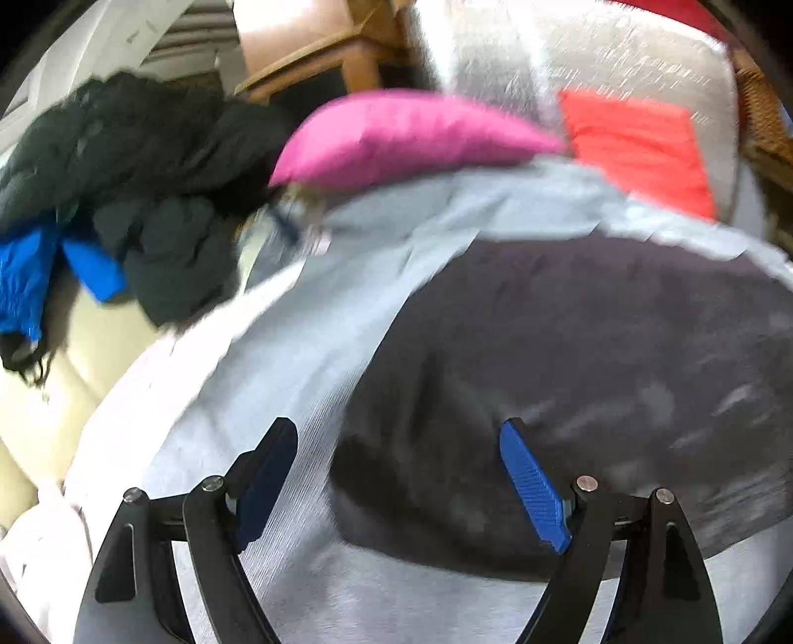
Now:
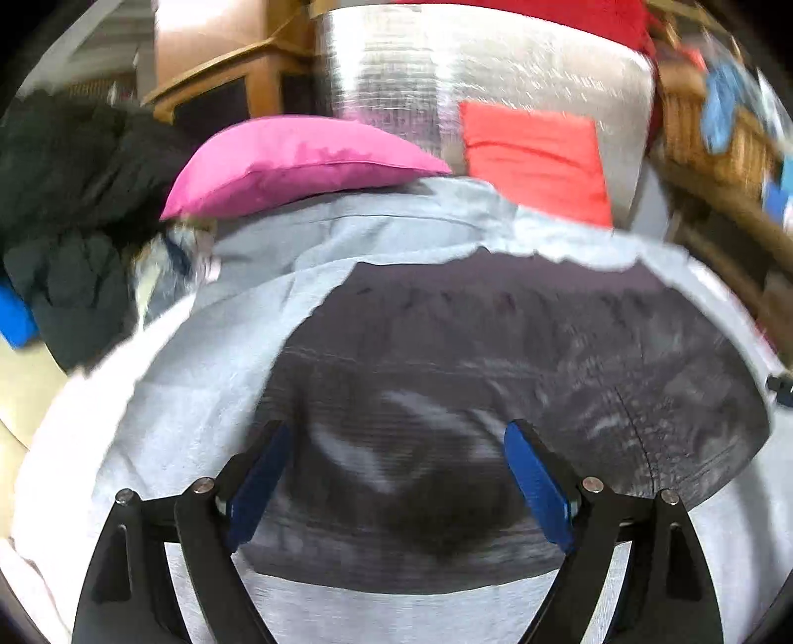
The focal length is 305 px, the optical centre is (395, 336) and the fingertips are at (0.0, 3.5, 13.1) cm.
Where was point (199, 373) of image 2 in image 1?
[305, 333]
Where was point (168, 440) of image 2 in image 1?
[261, 399]
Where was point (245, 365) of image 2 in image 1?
[358, 325]
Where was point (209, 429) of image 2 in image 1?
[310, 387]
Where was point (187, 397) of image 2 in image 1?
[288, 356]
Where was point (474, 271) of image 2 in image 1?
[592, 250]
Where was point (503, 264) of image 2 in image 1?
[619, 246]
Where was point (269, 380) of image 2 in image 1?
[383, 339]
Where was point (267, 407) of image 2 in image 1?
[376, 367]
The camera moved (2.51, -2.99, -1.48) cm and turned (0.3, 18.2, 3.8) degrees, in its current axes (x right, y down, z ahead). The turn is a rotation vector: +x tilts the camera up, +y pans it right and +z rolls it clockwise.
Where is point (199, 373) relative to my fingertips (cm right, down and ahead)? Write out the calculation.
In image 1: (305, 333)
Lens distortion: too large to triangulate
Depth by eye ≈ 24.8 cm
Right of the camera ≈ -18.8 cm
Down from the camera ≈ 3.6 cm
From the fingertips = (right, down, depth) − fingertips = (-18.8, 3.6, 24.8) − (0.0, 3.5, 13.1) = (-18.8, 0.1, 11.7) cm
Would the fingertips close on that exact spot? no
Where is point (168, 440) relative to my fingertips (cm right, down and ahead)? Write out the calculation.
In image 1: (261, 399)
Lens distortion: too large to triangulate
Depth by eye ≈ 19.0 cm
Right of the camera ≈ -18.8 cm
Down from the camera ≈ 8.6 cm
From the fingertips = (right, down, depth) − fingertips = (-18.8, 8.6, 19.0) − (0.0, 3.5, 13.1) = (-18.8, 5.1, 5.9) cm
Would the fingertips close on that exact spot? no
